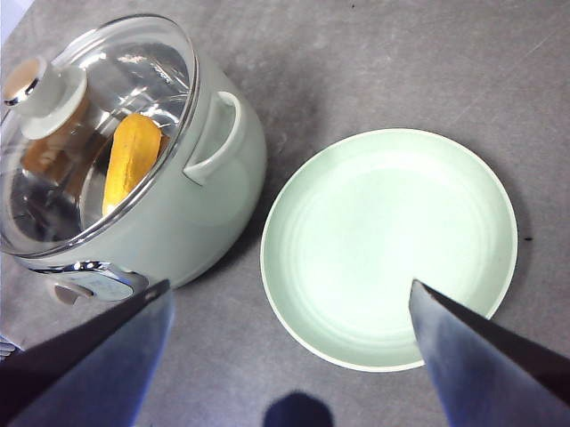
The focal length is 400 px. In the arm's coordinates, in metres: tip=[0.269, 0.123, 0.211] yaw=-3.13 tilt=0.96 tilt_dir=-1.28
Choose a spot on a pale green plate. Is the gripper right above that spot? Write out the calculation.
Pale green plate: at (393, 206)
Going straight down, the gripper lands at: (390, 378)
Gap right in the picture ≈ 0.021 m
Gap up in the picture ≈ 0.136 m
Picture right, in the arm's axes = (cos(yaw), sin(yaw)) = (cos(-3.13), sin(-3.13)) = (-1.000, -0.012)
Picture up, in the arm's axes = (-sin(yaw), cos(yaw)) = (0.012, -1.000)
Move = gap right * picture right + gap up * picture up = 0.021 * (-1.000, -0.012) + 0.136 * (0.012, -1.000) = (-0.019, -0.136) m
New position = tip + move = (0.269, 0.123) + (-0.019, -0.136) = (0.250, -0.013) m
Length of the move = sqrt((-0.019)^2 + (-0.136)^2) = 0.137 m
Lined up (within 0.02 m)? 0.137 >= 0.02, so no
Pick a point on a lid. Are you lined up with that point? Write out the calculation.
Lid: at (131, 66)
Going straight down, the gripper lands at: (390, 378)
Gap right in the picture ≈ -0.216 m
Gap up in the picture ≈ 0.302 m
Picture right, in the arm's axes = (cos(yaw), sin(yaw)) = (cos(-3.13), sin(-3.13)) = (-1.000, -0.012)
Picture up, in the arm's axes = (-sin(yaw), cos(yaw)) = (0.012, -1.000)
Move = gap right * picture right + gap up * picture up = -0.216 * (-1.000, -0.012) + 0.302 * (0.012, -1.000) = (0.220, -0.299) m
New position = tip + move = (0.269, 0.123) + (0.220, -0.299) = (0.489, -0.176) m
Length of the move = sqrt(0.220^2 + (-0.299)^2) = 0.371 m
Lined up (within 0.02 m)? 0.371 >= 0.02, so no
